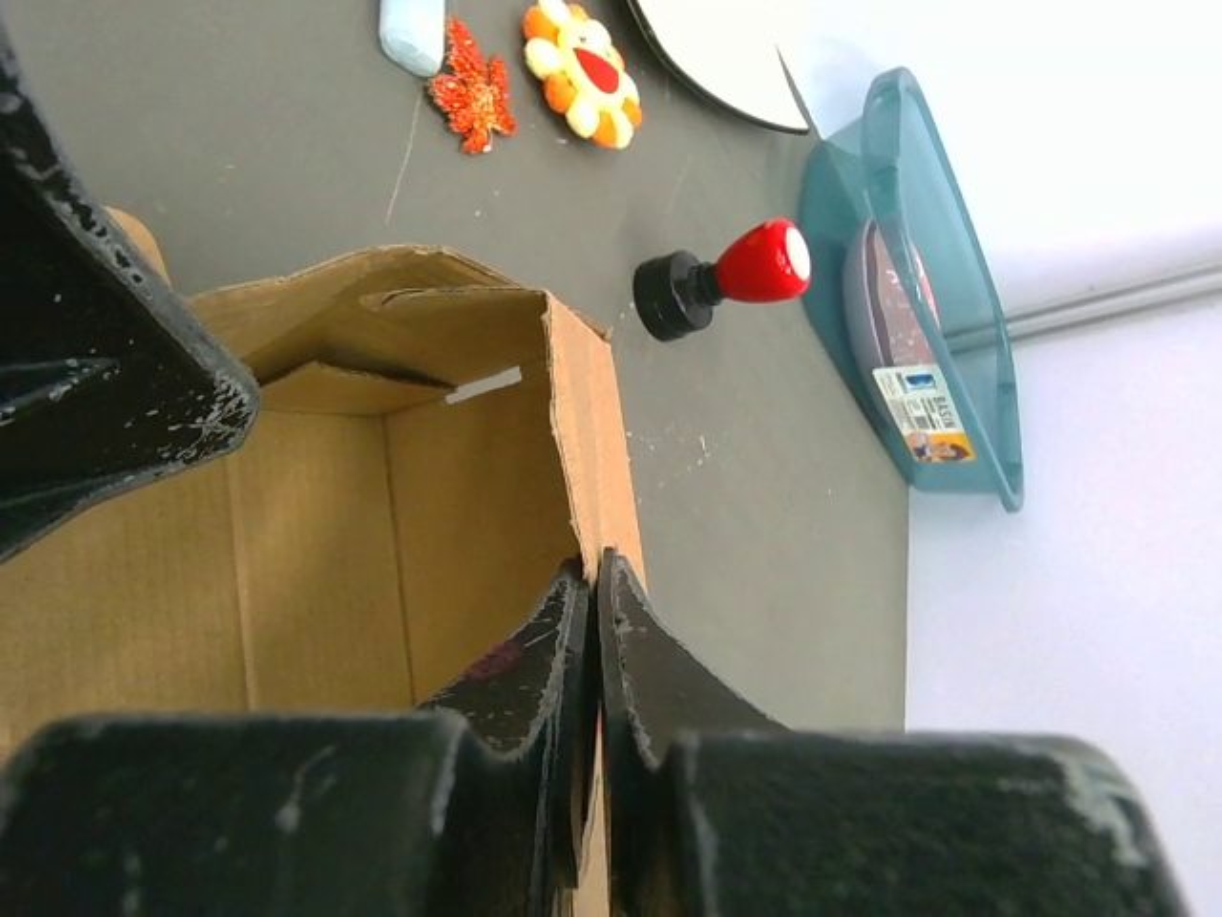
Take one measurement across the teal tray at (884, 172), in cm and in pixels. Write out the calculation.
Actual span ≈ 31.5 cm
Opposite edges: (839, 132), (971, 491)
Apparent span = √((971 - 839)² + (491 - 132)²) = 382 px
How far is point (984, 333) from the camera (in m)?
0.771
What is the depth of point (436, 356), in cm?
18.1
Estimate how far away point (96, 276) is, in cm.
7.4
